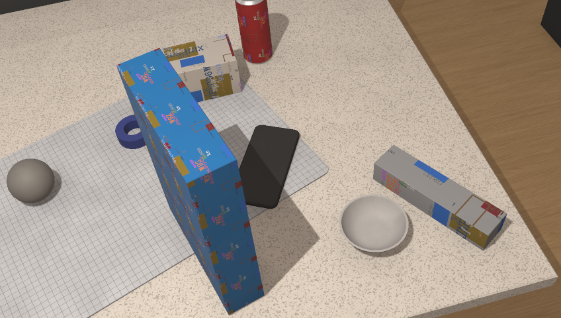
At what distance from the camera does the ball at (x=30, y=180) appear? I need it in centimetres. Roughly is fine. Don't use digits.
Answer:
Eighty-seven centimetres
What's the camera depth reading for the box at (x=439, y=197)? I need it in centimetres. Roughly is fine. Don't use digits.
Answer:
Eighty-three centimetres
the camera and the spot at (x=113, y=233) less than 35 centimetres apart? True or false?
Answer:
False
Given the spot at (x=227, y=173) and the spot at (x=196, y=98), return the one farther from the camera.
Answer:
The spot at (x=196, y=98)
Depth reading at the spot at (x=36, y=118)? I need it in centimetres. Roughly is fine. Don't use digits.
Answer:
One hundred four centimetres
What's the z-distance of the spot at (x=145, y=129) from the camera? I need it in centimetres. Roughly is fine. Don't use digits.
Answer:
Seventy centimetres
